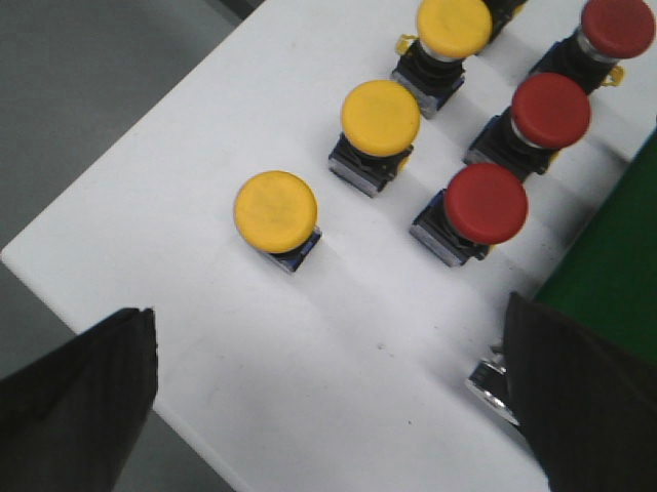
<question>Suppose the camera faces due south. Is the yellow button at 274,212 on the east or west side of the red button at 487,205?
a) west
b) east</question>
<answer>b) east</answer>
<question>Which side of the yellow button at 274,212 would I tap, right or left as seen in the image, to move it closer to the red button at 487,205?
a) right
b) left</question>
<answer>b) left</answer>
